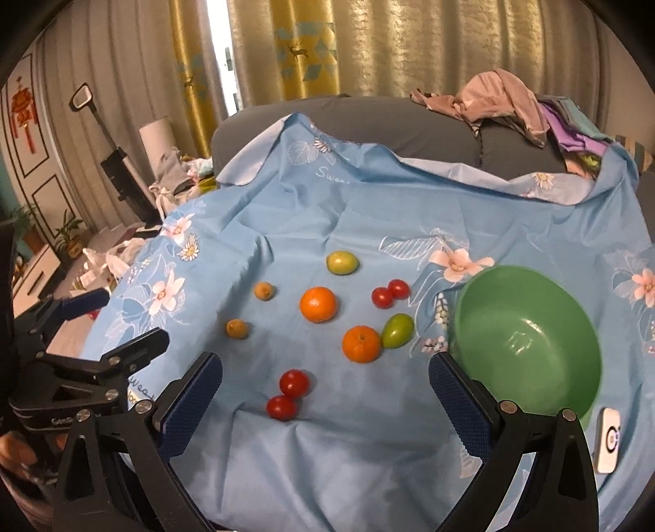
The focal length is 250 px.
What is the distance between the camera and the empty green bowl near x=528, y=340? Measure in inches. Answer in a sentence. The distance from the camera to the empty green bowl near x=528, y=340 is 9.8 in.
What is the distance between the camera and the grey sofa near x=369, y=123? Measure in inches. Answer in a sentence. The distance from the camera to the grey sofa near x=369, y=123 is 21.0 in.
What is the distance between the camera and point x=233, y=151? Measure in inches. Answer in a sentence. The distance from the camera to point x=233, y=151 is 24.9 in.
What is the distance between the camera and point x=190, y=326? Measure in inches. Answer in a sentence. The distance from the camera to point x=190, y=326 is 13.0 in.
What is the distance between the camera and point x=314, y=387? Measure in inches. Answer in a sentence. The distance from the camera to point x=314, y=387 is 10.3 in.
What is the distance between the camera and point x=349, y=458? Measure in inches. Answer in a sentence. The distance from the camera to point x=349, y=458 is 7.5 in.
